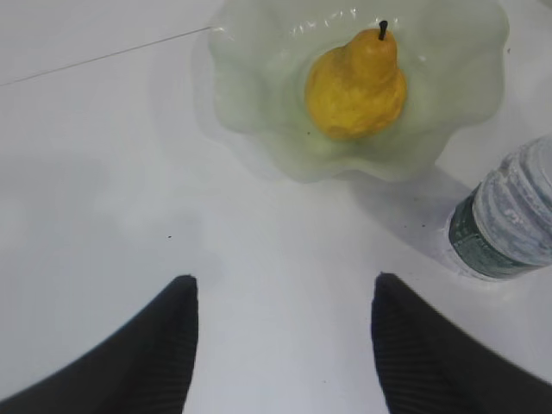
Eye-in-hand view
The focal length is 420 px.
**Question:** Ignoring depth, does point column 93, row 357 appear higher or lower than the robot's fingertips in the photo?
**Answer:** lower

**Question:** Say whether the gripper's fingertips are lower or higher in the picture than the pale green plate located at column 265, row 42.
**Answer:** lower

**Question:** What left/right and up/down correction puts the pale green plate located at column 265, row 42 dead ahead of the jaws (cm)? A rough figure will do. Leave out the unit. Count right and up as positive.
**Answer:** (-1, 6)

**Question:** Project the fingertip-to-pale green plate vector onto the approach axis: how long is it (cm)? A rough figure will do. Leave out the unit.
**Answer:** 28

